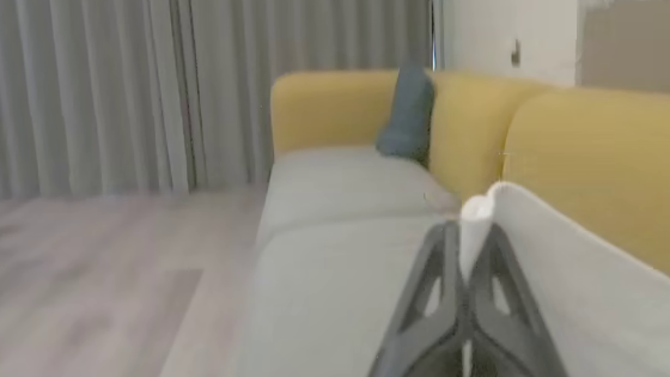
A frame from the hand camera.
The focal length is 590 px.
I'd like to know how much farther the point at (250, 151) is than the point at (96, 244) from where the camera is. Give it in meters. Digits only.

0.96

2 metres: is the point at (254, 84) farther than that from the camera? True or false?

True

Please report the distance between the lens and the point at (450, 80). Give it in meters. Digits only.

2.11

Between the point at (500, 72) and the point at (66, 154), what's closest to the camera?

point at (500, 72)

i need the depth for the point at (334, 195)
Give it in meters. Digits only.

1.75

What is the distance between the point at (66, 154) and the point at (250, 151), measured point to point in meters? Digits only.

0.98

